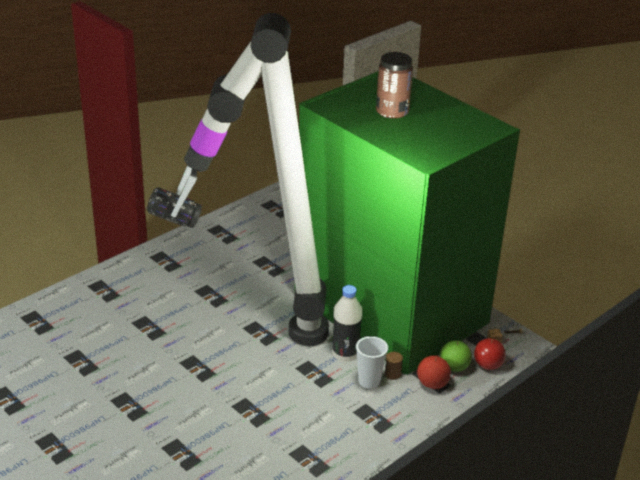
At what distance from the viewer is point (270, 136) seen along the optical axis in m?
5.396

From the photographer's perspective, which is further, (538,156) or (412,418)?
(538,156)

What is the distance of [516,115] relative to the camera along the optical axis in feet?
18.544

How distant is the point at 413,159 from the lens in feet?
7.691

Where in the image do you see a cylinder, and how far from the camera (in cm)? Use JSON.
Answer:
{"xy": [393, 366], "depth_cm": 257.9}

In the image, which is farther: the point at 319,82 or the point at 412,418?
the point at 319,82

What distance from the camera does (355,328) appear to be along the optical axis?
2.598m

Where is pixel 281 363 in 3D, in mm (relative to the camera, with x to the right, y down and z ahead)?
(-92, 296, 2639)

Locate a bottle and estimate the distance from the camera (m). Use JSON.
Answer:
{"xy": [346, 326], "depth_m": 2.588}

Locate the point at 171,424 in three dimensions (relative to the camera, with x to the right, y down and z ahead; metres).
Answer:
(-0.332, 0.412, 2.461)

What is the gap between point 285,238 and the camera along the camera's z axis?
10.042ft

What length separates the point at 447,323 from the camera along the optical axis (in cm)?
263.8

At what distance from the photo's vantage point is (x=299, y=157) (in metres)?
2.423

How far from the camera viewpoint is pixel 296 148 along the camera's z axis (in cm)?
240.5

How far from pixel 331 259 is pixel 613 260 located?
231.9 cm

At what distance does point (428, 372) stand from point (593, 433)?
397mm

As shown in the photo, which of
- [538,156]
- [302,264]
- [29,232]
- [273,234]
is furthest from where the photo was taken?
[538,156]

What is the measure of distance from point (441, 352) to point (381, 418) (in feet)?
0.780

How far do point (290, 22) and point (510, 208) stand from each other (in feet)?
5.134
